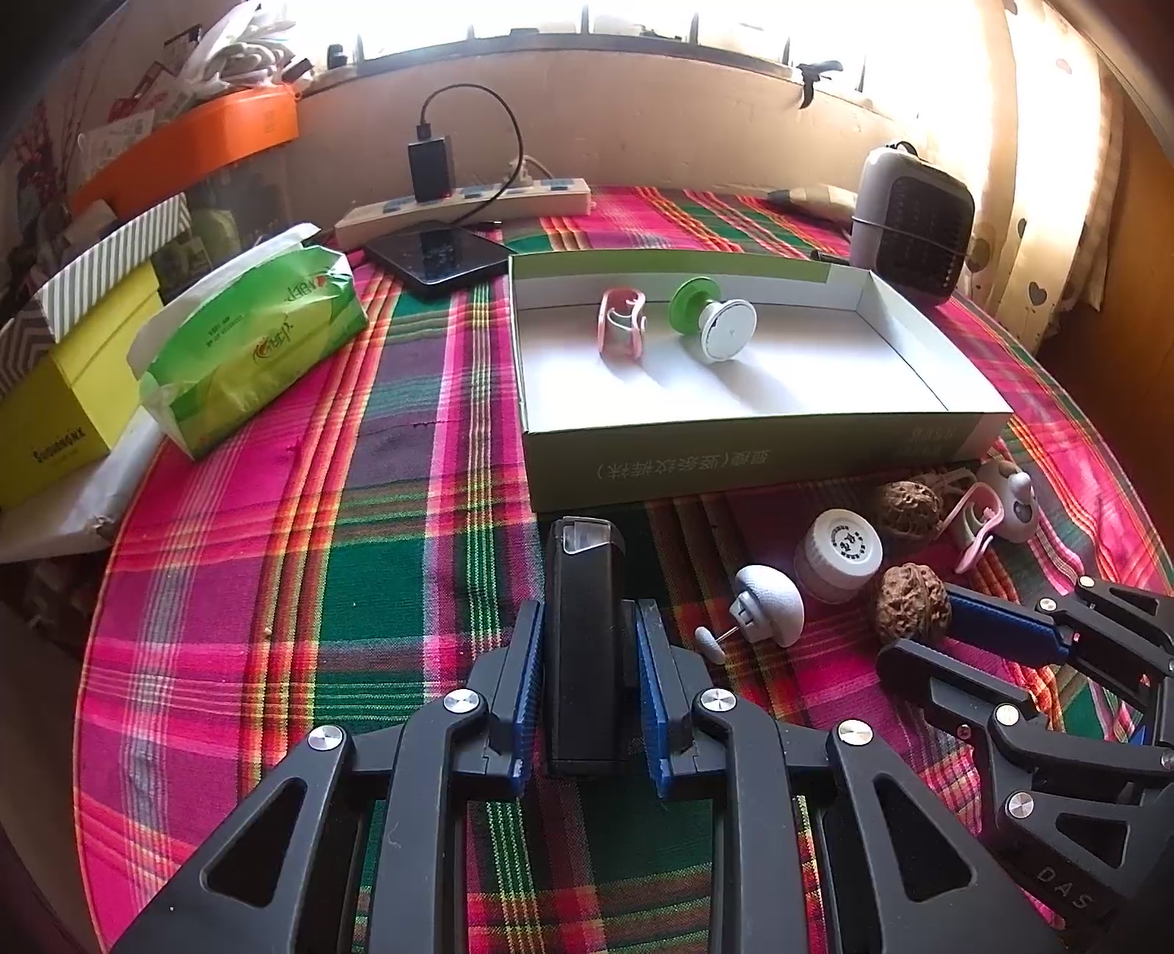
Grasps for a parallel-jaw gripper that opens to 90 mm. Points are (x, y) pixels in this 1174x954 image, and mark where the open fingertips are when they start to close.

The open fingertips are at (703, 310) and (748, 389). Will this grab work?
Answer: No

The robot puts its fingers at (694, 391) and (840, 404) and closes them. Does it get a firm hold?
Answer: No

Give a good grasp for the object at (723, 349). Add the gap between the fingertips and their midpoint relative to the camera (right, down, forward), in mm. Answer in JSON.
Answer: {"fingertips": [[685, 358], [754, 337]], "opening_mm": 49, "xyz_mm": [66, -74, 206]}

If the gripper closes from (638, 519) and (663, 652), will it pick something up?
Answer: No

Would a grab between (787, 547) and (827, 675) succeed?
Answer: No

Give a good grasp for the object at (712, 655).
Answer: [[718, 557], [759, 695]]

